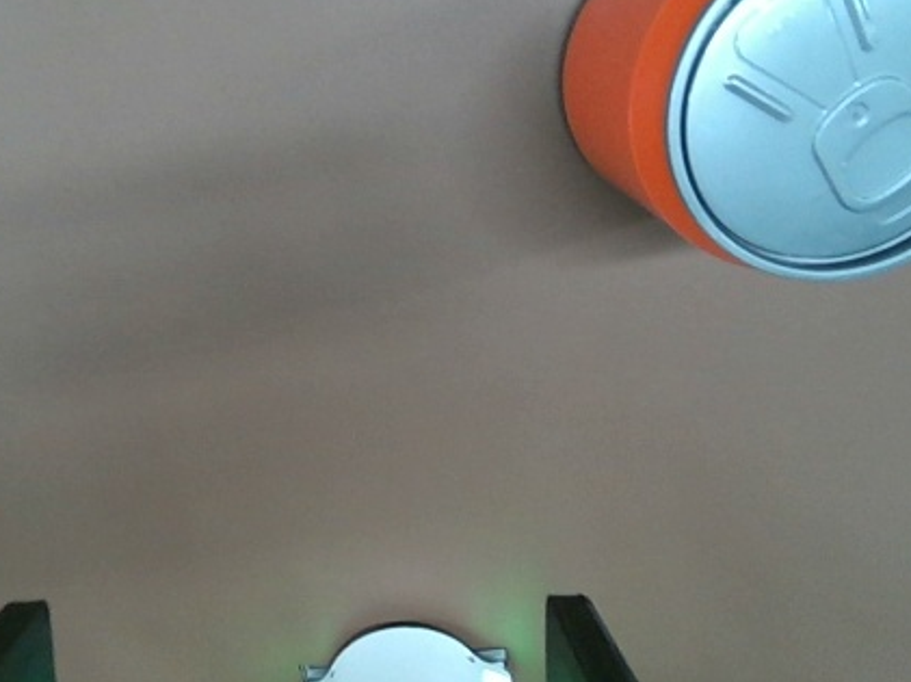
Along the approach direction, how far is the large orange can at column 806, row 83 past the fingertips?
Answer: approximately 23 centimetres
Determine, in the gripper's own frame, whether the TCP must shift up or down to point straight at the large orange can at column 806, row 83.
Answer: up
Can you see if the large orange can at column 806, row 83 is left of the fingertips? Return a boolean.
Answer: false
